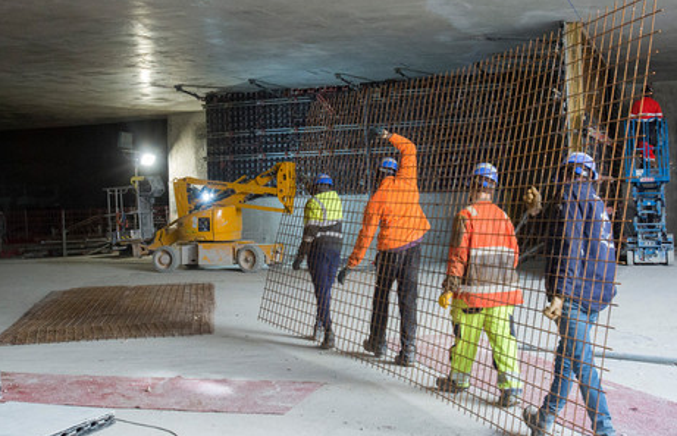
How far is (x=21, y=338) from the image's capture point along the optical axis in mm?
8237

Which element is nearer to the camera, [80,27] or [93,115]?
[80,27]

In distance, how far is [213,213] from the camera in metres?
14.6

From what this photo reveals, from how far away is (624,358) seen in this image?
6443mm

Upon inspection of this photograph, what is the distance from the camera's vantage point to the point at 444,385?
5.56 metres

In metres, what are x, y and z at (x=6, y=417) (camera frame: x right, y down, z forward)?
(-2.32, 1.39, 4.88)

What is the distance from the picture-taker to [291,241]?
53.0 ft

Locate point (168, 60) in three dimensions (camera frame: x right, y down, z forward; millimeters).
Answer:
(-3416, -3149, 13736)

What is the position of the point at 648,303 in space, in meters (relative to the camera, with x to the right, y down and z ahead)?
(4.14, 1.13, 9.45)

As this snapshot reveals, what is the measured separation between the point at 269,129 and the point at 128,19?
6.72m

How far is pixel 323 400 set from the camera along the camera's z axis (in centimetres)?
546

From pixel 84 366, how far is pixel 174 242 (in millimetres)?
8509

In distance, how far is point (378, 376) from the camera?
618 cm

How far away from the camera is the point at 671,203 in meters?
18.4

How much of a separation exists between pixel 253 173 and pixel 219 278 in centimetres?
414

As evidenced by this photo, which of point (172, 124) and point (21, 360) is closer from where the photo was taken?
point (21, 360)

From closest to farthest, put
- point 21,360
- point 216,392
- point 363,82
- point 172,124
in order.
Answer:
point 216,392, point 21,360, point 363,82, point 172,124

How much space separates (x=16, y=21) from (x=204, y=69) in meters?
4.83

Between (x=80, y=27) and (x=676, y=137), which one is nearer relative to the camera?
(x=80, y=27)

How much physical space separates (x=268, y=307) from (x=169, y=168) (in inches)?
470

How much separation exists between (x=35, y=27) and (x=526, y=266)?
412 inches

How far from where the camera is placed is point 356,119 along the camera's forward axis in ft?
52.6

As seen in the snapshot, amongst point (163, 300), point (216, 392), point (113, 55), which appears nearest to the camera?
point (216, 392)
